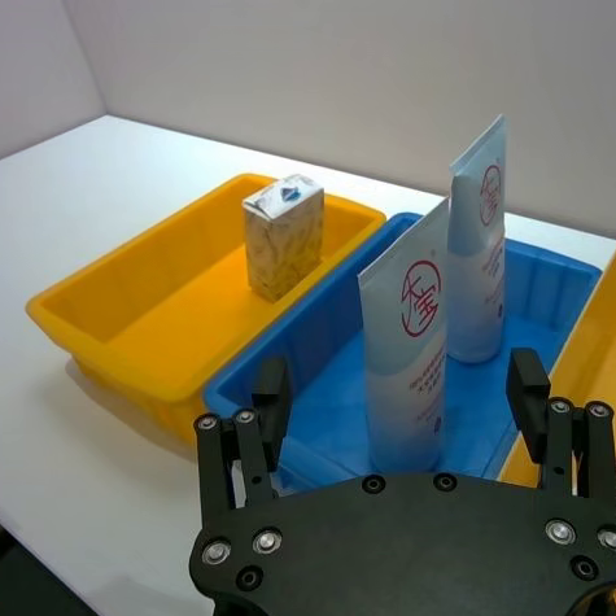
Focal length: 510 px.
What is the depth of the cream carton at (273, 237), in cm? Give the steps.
True size ≈ 6.6 cm
Endpoints: (245, 237), (322, 237)
Apparent size = 322 - 245 = 77 px
Distance from the camera = focal length * true size / apparent size = 510 * 6.6 / 77 = 43.7 cm
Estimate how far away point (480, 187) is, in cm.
28.5
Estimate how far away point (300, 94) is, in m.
0.614
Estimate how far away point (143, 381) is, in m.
0.313
